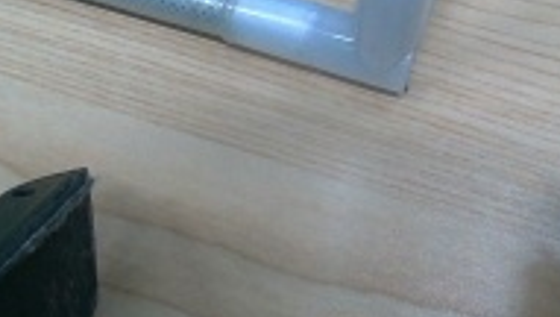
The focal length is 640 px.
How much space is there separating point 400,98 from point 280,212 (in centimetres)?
3.4

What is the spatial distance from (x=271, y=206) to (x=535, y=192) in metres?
0.047

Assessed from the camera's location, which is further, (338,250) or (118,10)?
(118,10)

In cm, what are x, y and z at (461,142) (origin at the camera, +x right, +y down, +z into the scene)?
(3.4, -0.3, 11.8)

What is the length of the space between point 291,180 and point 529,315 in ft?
0.149

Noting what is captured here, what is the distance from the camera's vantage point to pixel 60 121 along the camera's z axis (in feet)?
0.396

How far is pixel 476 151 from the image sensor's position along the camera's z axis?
0.117 metres

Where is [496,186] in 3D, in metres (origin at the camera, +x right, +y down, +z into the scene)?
(0.039, 0.005, 0.114)

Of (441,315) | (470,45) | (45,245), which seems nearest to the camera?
(45,245)

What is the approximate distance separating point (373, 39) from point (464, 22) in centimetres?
3.1

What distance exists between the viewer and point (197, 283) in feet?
0.344

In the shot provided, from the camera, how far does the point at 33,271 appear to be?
0.074 meters

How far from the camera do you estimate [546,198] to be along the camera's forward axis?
11.2 cm

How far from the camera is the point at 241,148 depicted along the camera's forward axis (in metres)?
0.118

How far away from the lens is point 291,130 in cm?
12.0

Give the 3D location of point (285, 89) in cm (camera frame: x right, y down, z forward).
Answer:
(0.1, -1.3, 12.4)

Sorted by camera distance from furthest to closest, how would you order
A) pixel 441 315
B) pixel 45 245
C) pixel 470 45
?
pixel 470 45
pixel 441 315
pixel 45 245

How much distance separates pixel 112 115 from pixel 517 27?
0.273 ft

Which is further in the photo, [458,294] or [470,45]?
[470,45]

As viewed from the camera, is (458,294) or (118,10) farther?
(118,10)

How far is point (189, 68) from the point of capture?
127 millimetres

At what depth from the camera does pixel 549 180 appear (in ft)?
0.375

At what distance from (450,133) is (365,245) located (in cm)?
2.8
